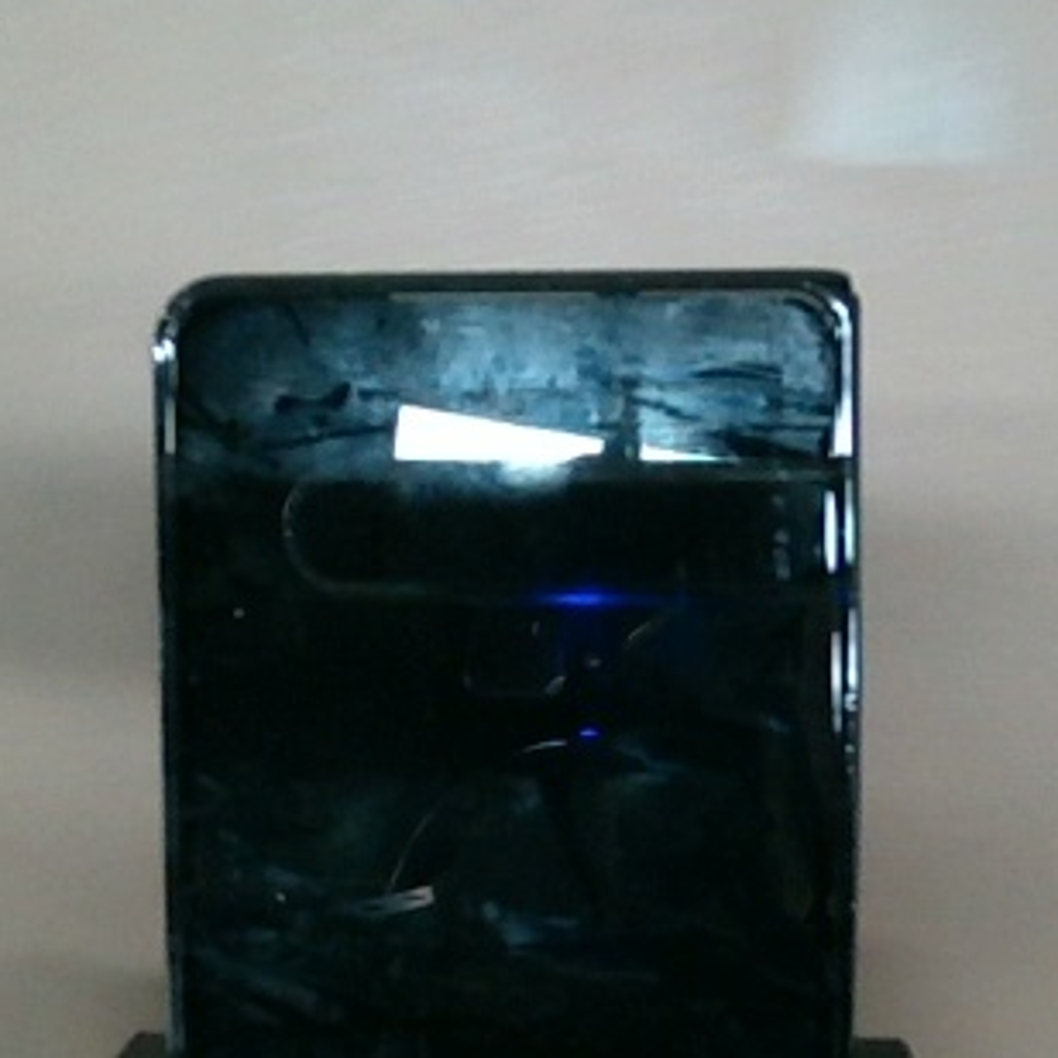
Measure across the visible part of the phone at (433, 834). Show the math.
Actual span ≈ 6.9 cm
Endpoints: (166, 838), (853, 828)
Span in the image = √((853 − 166)² + (838 − 828)²) = 687 px
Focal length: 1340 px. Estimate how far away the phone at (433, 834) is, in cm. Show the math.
Depth = focal length × actual span ÷ span in the image = 1340 × 6.9 ÷ 687 = 13.5 cm
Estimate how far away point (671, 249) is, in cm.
17.8
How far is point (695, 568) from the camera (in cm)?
12.8
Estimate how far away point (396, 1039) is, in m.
0.133
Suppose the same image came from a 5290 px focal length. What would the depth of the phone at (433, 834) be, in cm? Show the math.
Depth = focal length × actual span ÷ span in the image = 5290 × 6.9 ÷ 687 = 53.1 cm
